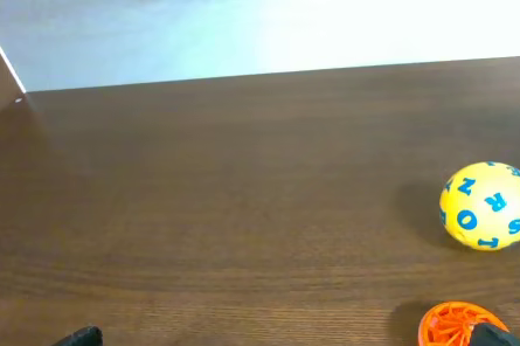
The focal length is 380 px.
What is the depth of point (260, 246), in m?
0.321
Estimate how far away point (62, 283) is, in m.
0.314
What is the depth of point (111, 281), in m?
0.310
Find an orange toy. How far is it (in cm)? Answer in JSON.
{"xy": [451, 317], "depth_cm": 22.7}
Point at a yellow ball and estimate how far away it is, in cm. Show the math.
Pixel: (489, 196)
Endpoints: (489, 161), (489, 250)
Size in the image = 250 − 161 = 89 px
True size ≈ 6.3 cm
Distance = focal length × true size / size in the image = 380 × 6.3 / 89 = 26.9 cm
